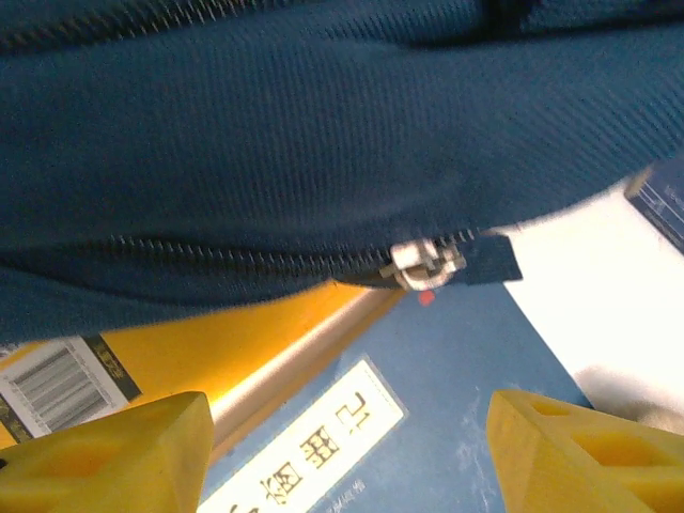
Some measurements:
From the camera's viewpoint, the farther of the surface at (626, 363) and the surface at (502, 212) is the surface at (626, 363).
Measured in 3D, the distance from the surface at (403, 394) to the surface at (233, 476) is 7.5 centimetres.
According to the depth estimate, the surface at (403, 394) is 18.1 centimetres from the camera.
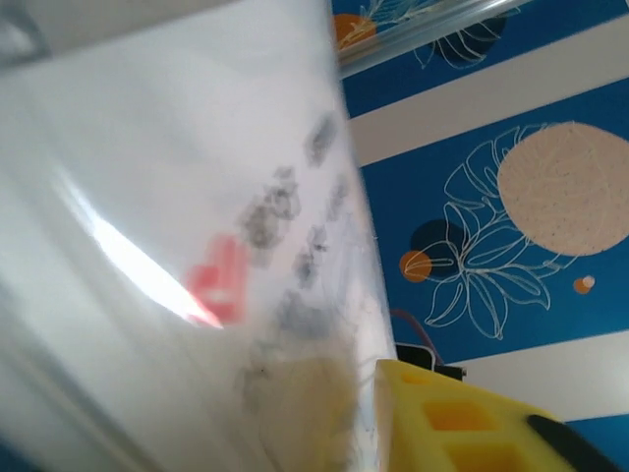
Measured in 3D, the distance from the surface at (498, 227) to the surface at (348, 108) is 39.6 centimetres.
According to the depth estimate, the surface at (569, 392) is 63.6 centimetres from the camera.
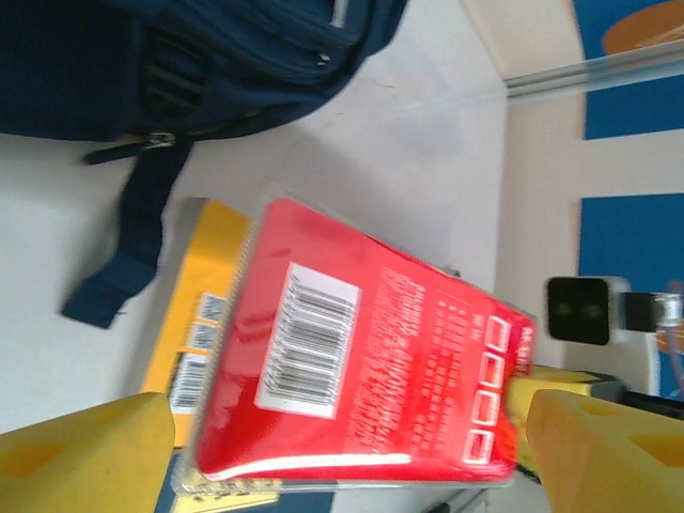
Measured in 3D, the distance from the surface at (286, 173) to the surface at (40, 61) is 18.7 centimetres.
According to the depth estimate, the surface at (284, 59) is 23.1 centimetres from the camera.
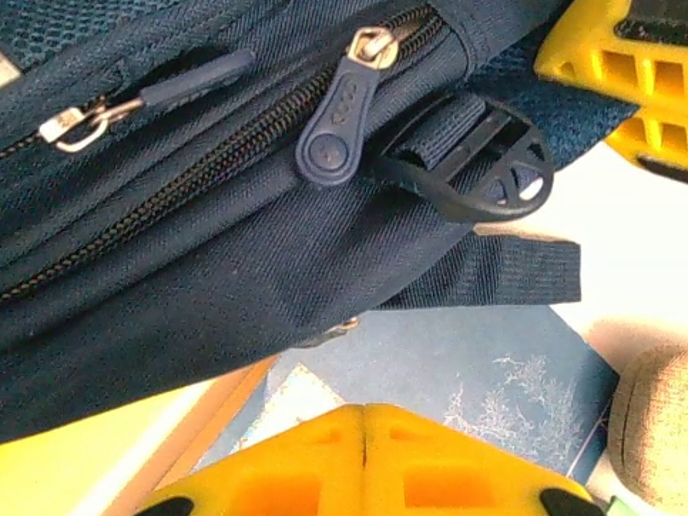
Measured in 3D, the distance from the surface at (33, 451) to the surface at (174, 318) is 7.5 centimetres.
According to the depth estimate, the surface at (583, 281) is 22.7 centimetres from the camera.
